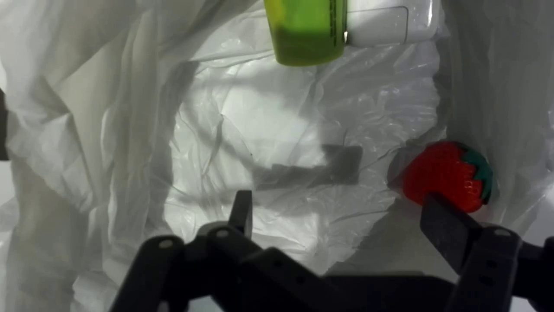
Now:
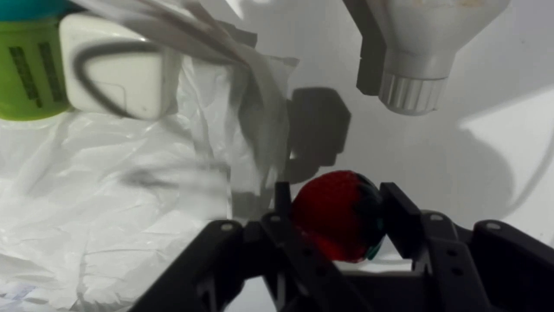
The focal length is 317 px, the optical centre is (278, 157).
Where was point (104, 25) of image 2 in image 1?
out of view
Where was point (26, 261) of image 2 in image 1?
[277, 238]
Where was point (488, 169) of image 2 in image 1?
out of view
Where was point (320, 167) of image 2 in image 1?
out of view
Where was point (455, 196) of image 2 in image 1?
out of view
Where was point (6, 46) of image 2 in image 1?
out of view
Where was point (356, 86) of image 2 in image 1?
out of view
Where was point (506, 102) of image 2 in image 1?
out of view
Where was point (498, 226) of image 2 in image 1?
on the gripper
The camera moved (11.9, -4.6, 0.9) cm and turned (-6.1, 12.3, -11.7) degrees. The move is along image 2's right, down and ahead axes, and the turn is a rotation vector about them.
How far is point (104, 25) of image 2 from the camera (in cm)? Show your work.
Same point in image 1: out of view, so can't triangulate
Estimated depth ≈ 14.0 cm
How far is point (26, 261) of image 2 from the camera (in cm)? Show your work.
Same point in image 1: (277, 238)
Lens distortion: small
With the camera's turn undone = (277, 238) rotated by (6.1, -12.3, 11.7) degrees = (196, 196)
Disparity in x = 196 - 26 = 170 px
Pixels from centre = 196 - 278 = -82 px
Depth = (focal length × move right - pixels from centre × move ahead) / disparity = (317 × 11.9 - (-82) × 0.9) / 170 = (3772.3 - (-73.8)) / 170 = 3846.1 / 170 = 22.6 cm
